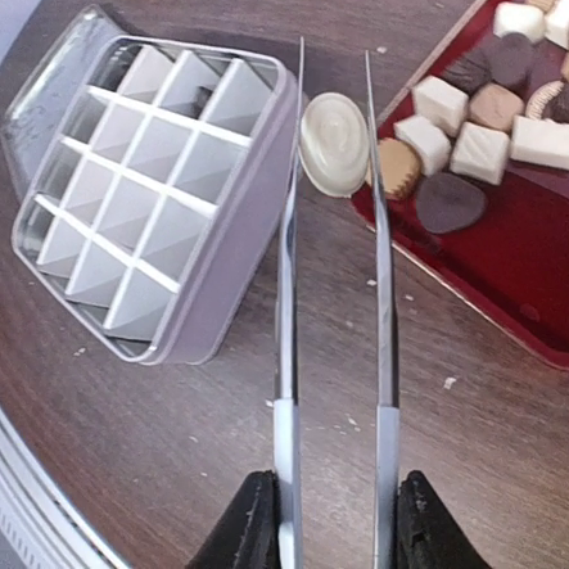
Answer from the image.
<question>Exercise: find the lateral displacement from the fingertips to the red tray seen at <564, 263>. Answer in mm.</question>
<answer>117 to the right</answer>
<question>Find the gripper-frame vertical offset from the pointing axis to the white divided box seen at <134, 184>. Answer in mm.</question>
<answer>26 up</answer>
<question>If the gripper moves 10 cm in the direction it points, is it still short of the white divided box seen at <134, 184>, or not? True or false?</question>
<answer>true</answer>
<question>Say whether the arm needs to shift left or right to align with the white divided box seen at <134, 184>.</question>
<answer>left</answer>
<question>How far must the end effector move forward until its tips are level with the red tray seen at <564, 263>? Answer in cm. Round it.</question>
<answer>12</answer>
